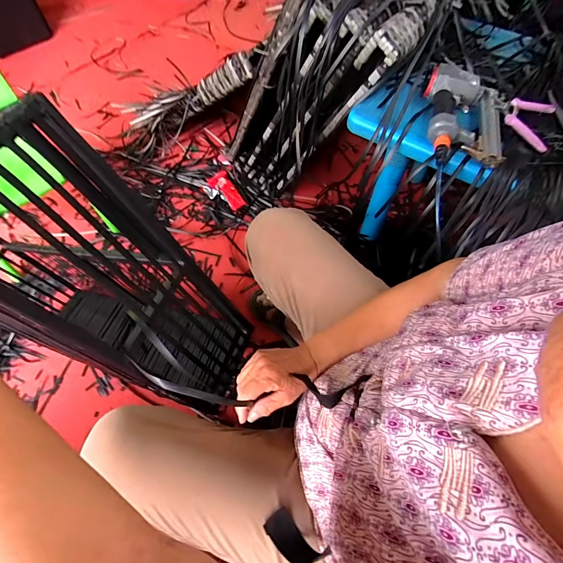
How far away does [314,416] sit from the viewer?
409 millimetres

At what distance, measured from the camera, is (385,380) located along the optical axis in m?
0.303

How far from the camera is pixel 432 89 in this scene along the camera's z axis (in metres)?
0.682

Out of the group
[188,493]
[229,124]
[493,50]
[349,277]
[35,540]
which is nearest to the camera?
[35,540]

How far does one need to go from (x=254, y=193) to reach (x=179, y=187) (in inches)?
11.88

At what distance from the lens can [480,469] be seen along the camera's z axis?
0.177 m

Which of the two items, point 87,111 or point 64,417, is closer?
point 64,417

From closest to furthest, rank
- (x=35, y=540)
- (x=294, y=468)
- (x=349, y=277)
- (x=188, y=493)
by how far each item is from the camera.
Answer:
(x=35, y=540), (x=188, y=493), (x=294, y=468), (x=349, y=277)

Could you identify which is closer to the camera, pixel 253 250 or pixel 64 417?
pixel 253 250

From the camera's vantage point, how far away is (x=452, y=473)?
0.630 feet

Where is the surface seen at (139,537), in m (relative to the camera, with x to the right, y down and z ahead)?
(-0.090, 0.162, 0.203)

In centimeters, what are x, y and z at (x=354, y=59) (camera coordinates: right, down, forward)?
(15.0, -45.5, 65.7)

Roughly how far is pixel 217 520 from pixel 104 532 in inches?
8.64

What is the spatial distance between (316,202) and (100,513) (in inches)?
45.41

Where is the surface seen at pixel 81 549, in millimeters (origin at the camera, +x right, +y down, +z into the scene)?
(-111, 148, 177)

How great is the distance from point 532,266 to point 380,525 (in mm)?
237

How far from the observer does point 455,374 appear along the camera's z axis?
0.774 feet

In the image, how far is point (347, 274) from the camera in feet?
1.723

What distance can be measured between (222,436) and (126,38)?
2.205 metres

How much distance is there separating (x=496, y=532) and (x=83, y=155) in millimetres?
465

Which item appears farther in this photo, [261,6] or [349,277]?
[261,6]

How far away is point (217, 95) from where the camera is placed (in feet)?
3.358

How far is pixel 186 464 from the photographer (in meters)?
0.385
